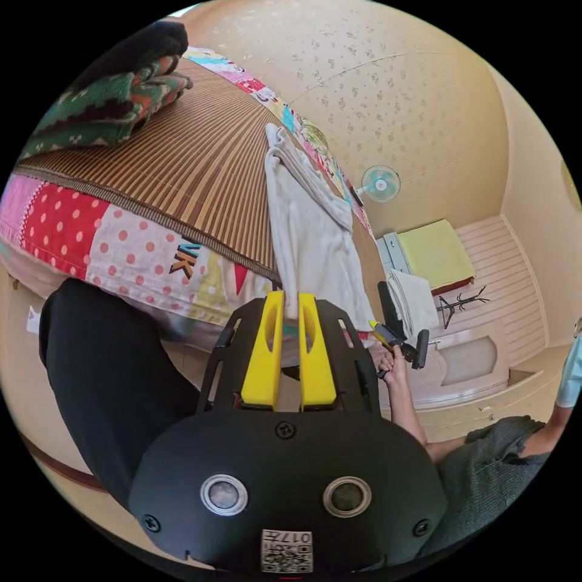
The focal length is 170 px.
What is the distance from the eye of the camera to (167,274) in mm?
137

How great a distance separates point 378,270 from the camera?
107.8 cm

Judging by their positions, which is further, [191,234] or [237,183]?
[237,183]

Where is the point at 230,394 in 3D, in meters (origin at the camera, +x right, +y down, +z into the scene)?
(-0.025, 0.040, 0.060)

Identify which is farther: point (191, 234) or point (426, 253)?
point (426, 253)

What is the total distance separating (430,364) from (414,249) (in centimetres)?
167.8

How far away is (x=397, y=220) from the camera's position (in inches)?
80.37

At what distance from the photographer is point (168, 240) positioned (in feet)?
0.434

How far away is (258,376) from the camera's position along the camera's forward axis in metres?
0.068

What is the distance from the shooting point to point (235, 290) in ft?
0.643

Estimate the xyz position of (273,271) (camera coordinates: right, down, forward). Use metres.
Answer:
(-0.027, -0.036, 0.241)

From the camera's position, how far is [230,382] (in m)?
0.065

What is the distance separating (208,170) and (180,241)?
0.124 m

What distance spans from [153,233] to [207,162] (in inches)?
5.72

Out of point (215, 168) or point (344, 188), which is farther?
point (344, 188)

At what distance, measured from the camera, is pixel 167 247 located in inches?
5.18

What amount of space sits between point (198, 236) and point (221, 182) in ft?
0.345
